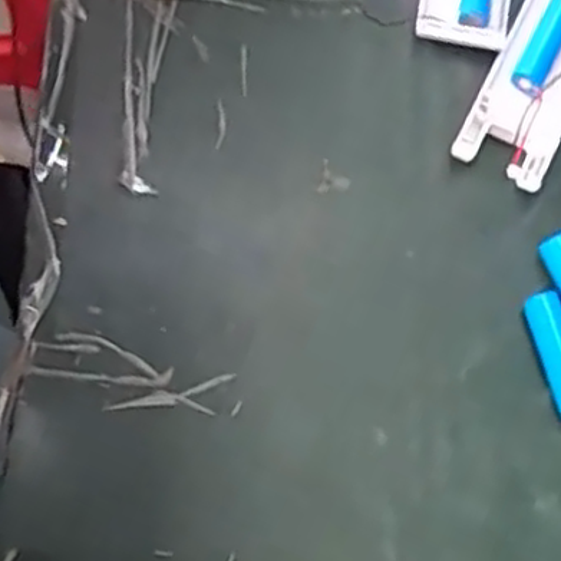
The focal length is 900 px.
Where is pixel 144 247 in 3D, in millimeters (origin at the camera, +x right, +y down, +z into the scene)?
(-55, -13, 368)

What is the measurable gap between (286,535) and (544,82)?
0.22 m

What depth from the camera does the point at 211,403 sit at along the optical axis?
350 millimetres

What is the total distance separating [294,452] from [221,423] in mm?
30

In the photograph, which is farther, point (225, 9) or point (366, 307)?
point (225, 9)

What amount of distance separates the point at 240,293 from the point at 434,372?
8.3cm

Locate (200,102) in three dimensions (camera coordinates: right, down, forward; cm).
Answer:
(-3.4, -7.5, 39.0)

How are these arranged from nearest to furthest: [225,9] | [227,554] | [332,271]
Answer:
[227,554]
[332,271]
[225,9]

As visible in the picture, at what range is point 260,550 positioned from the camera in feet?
1.09

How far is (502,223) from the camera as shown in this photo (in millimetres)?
379

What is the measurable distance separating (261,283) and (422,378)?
75mm

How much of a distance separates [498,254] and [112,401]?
16.8cm

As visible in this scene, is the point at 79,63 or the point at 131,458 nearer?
the point at 131,458

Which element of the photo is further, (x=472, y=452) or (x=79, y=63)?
(x=79, y=63)

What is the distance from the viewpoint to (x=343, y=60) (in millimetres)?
399

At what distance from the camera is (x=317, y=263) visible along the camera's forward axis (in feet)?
1.21

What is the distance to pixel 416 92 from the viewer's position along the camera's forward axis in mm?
396

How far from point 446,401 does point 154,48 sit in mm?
196

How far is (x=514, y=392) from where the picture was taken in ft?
1.17

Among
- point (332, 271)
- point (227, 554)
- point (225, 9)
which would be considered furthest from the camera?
point (225, 9)

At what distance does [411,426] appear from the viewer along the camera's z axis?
13.72 inches

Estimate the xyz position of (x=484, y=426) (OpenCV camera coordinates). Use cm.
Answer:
(8.0, 5.7, 34.9)

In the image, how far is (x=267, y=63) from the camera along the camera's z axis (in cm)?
39.8
